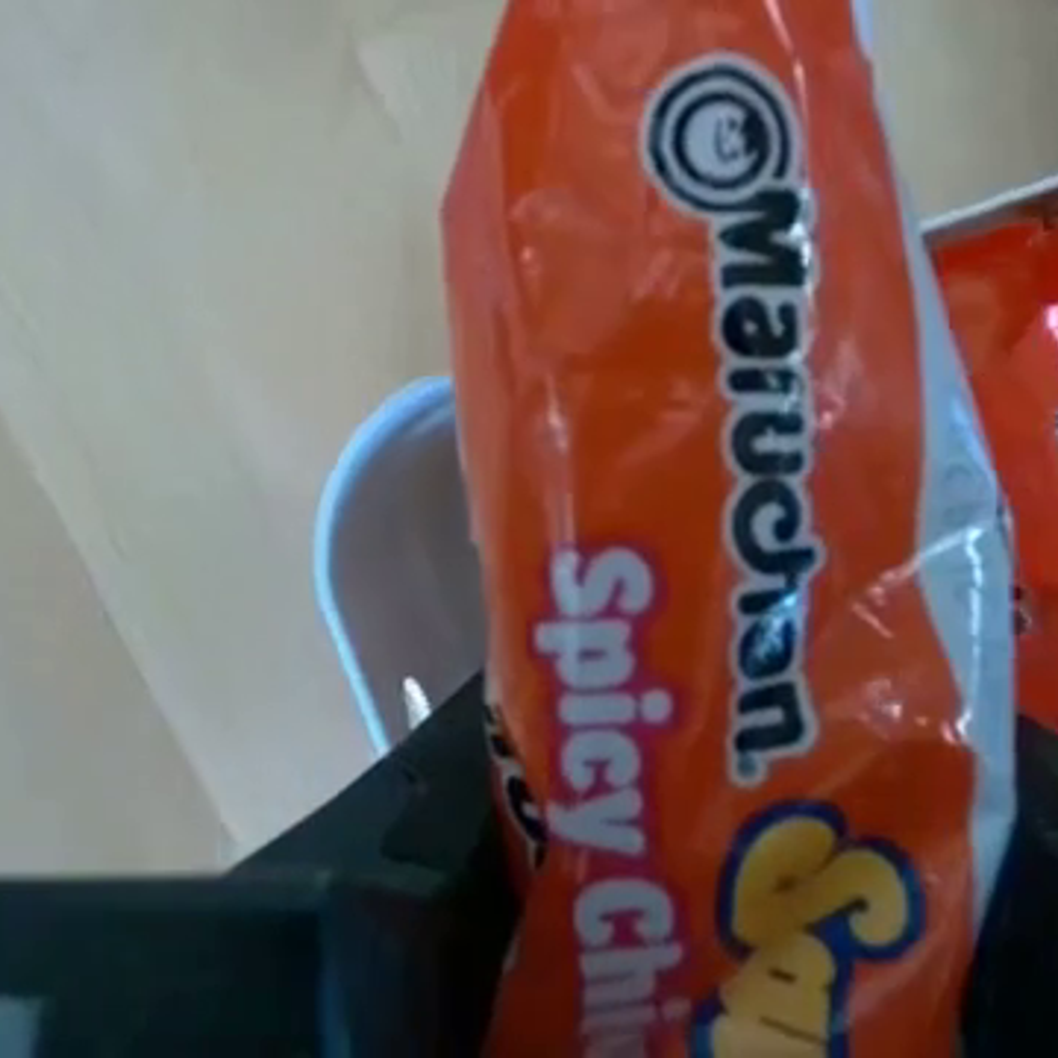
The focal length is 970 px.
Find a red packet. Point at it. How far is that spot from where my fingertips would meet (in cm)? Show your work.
Where the fingertips would meet: at (664, 693), depth ≈ 10.9 cm
Red packet: at (721, 442), depth ≈ 6.1 cm
Ahead = object depth - fingertip depth = 6.1 - 10.9 = -4.8 cm
Right of the fingertips ≈ -0.1 cm
Down from the fingertips ≈ -2.4 cm
Distance = √(ahead² + right² + down²) = √((-4.8)² + (-0.1)² + (-2.4)²) = 5.4 cm
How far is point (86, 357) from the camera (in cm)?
18.4
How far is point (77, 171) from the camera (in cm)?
18.1
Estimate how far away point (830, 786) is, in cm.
6.2
